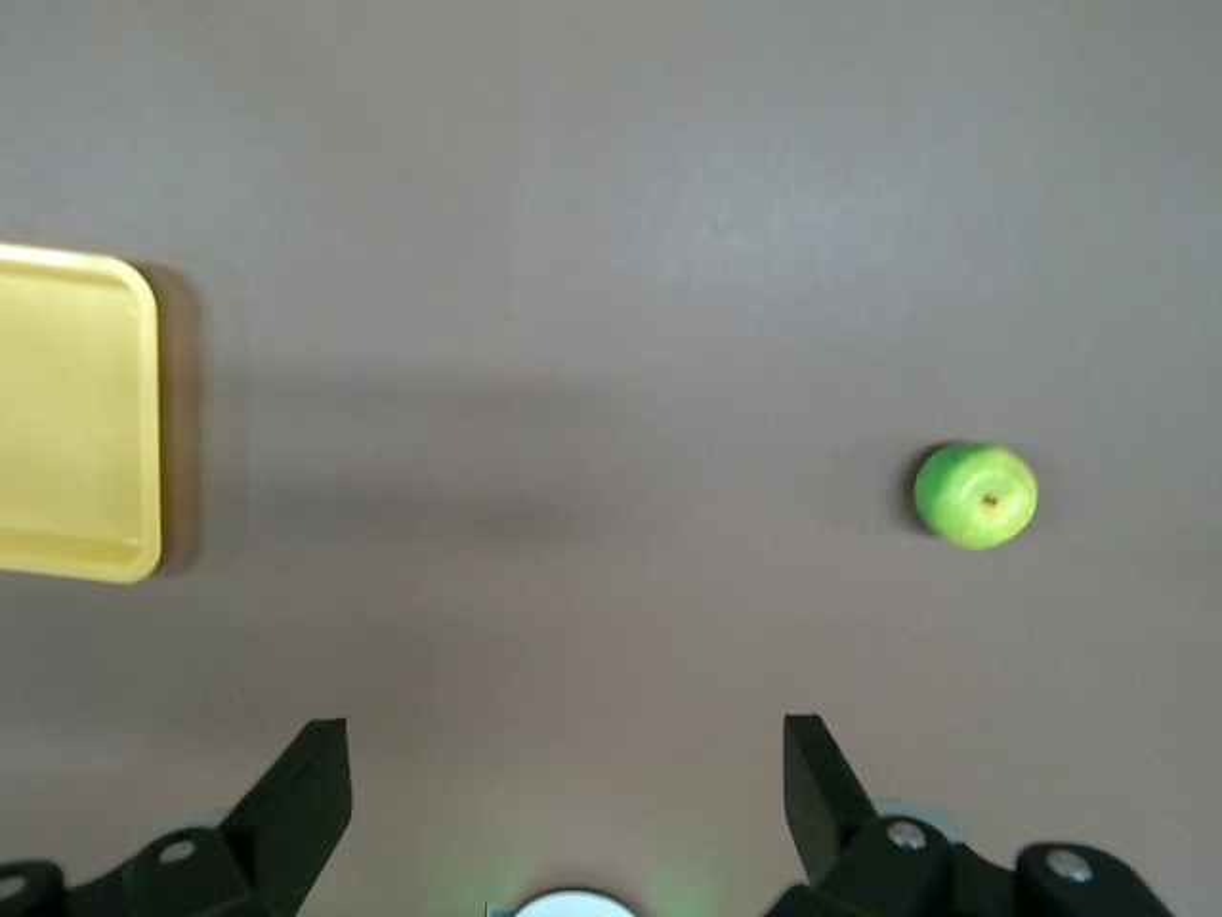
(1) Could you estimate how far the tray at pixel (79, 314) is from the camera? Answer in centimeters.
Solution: 59.2 centimeters
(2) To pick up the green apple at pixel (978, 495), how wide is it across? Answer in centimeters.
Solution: 8.3 centimeters
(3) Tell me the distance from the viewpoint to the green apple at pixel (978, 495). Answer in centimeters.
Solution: 53.3 centimeters
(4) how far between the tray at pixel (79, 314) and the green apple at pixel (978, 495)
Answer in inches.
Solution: 28.1 inches
